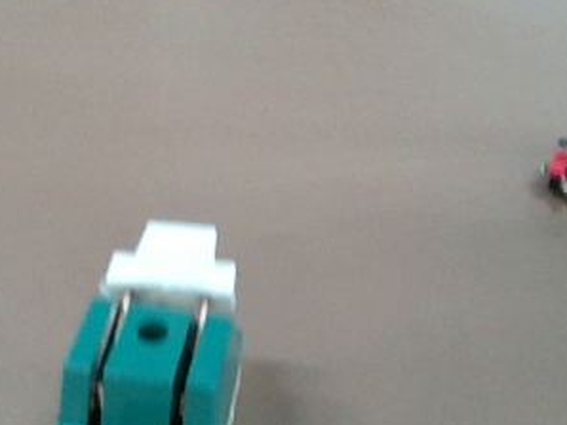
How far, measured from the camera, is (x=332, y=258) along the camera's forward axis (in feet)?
0.992

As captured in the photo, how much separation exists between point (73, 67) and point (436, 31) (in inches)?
9.29

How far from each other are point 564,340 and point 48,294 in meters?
0.191

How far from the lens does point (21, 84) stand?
0.403m

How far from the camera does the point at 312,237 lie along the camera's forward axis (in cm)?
31.3

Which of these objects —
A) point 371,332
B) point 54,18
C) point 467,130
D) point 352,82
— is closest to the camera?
point 371,332

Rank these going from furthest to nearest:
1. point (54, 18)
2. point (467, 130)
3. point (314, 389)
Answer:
point (54, 18), point (467, 130), point (314, 389)

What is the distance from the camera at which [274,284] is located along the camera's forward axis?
0.939 feet

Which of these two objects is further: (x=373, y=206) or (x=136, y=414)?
(x=373, y=206)

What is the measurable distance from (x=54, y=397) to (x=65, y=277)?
2.35 inches

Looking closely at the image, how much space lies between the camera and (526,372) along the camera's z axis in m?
0.260

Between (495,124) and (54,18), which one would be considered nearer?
(495,124)

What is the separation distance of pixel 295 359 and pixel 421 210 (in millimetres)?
110

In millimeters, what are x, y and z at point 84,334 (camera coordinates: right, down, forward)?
(-53, 33, 191)

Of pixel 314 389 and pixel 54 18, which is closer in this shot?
pixel 314 389

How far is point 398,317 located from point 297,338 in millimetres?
40

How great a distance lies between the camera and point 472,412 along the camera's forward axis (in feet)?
0.798

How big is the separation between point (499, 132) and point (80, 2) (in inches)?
11.48

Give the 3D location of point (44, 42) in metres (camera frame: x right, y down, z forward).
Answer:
(-0.147, -0.104, 0.448)

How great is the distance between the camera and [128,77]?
0.420 metres

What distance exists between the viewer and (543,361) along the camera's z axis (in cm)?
26.5

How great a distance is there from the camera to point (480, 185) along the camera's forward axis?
0.355 m

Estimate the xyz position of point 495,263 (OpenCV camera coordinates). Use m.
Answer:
(0.085, 0.021, 0.307)
